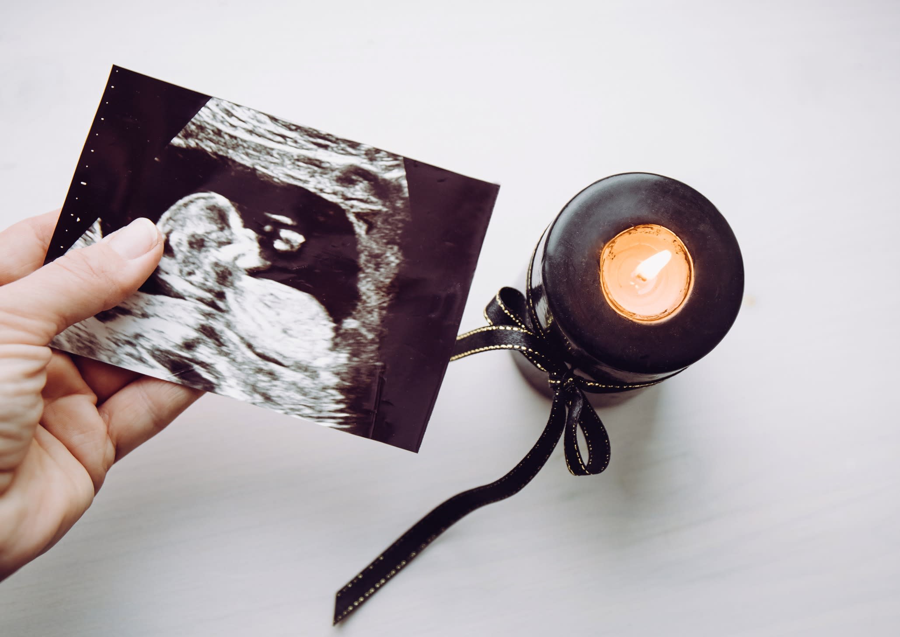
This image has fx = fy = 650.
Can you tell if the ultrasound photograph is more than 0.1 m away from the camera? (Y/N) Y.
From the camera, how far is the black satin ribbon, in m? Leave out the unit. 0.261
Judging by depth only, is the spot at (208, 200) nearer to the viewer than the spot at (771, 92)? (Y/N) Y.
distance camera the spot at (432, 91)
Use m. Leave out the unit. 0.306
